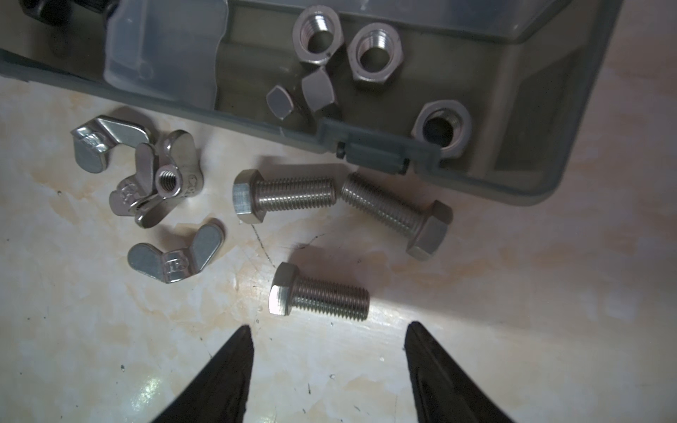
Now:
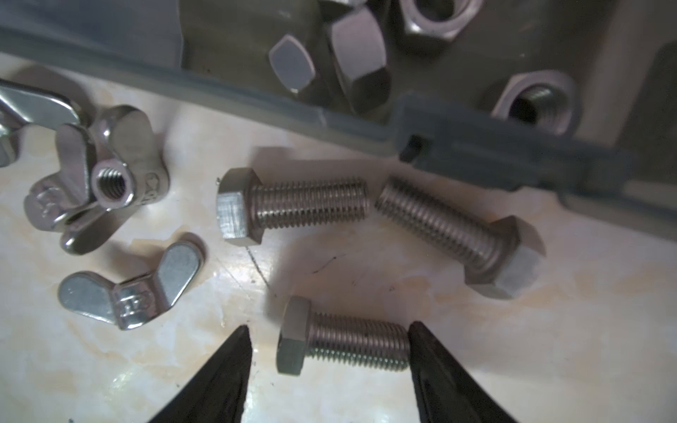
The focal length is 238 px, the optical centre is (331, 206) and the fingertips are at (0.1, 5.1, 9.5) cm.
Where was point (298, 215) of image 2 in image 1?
[286, 201]
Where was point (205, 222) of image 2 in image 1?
[226, 211]
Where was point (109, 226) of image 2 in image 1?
[163, 211]
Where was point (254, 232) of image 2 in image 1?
[257, 213]
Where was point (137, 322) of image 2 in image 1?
[177, 278]
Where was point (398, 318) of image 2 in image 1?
[365, 284]
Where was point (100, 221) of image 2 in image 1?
[158, 206]
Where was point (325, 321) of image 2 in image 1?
[306, 281]
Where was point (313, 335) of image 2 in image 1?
[296, 290]
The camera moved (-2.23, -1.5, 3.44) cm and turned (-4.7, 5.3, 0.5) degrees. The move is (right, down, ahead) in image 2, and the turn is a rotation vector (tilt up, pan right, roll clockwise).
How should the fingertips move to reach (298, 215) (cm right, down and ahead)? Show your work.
Same point in image 1: (286, 201)
Lens distortion: small
Without the rotation = (286, 201) rotated by (4.7, -5.3, -0.5) degrees = (262, 182)
Shift in x = 262 − 298 = -36 px
Pixels from centre = 262 − 331 = -69 px
Depth = (focal length × move right − pixels from centre × move ahead) ÷ shift = (238 × (-2.23) − (-69) × 3.44) ÷ (-36) = (-530.74 − (-237.36)) ÷ (-36) = -293.38 ÷ (-36) = 8.1 cm
Right of the camera = (x − centre x) × depth ÷ focal length = (298 − 331) × 8.1 ÷ 238 = -1.1 cm
Down from the camera = (y − centre y) × depth ÷ focal length = (215 − 206) × 8.1 ÷ 238 = 0.3 cm
From the fingertips = (right, down, depth) − fingertips = (-1.1, 0.3, 8.1) − (0.1, 5.1, 9.5) = (-1.2, -4.8, -1.4) cm
Would the fingertips close on that exact spot? no
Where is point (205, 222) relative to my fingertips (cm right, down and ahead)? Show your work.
Same point in image 1: (226, 211)
Lens distortion: small
Without the rotation = (226, 211) rotated by (4.7, -5.3, -0.5) degrees = (198, 192)
Shift in y = 192 − 222 = -30 px
Pixels from centre = 192 − 206 = -14 px
Depth = (focal length × move down − pixels from centre × move ahead) ÷ shift = (238 × (-1.5) − (-14) × 3.44) ÷ (-30) = (-357 − (-48.16)) ÷ (-30) = -308.84 ÷ (-30) = 10.3 cm
Right of the camera = (x − centre x) × depth ÷ focal length = (205 − 331) × 10.3 ÷ 238 = -5.5 cm
Down from the camera = (y − centre y) × depth ÷ focal length = (222 − 206) × 10.3 ÷ 238 = 0.7 cm
From the fingertips = (right, down, depth) − fingertips = (-5.5, 0.7, 10.3) − (0.1, 5.1, 9.5) = (-5.6, -4.4, 0.8) cm
Would the fingertips close on that exact spot? no
